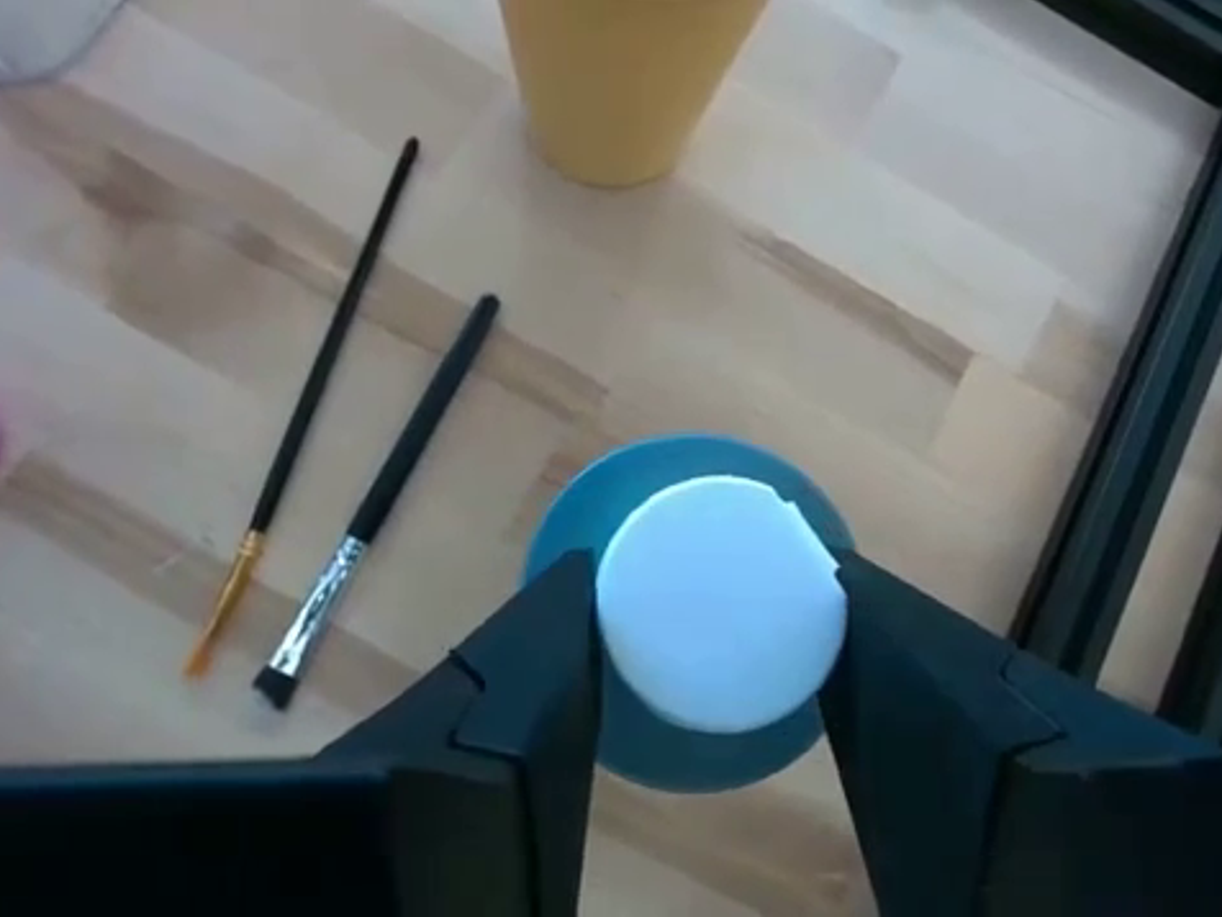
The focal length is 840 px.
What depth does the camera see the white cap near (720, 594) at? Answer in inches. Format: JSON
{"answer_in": 3.6}
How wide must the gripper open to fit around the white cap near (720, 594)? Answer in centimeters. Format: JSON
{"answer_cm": 2.6}
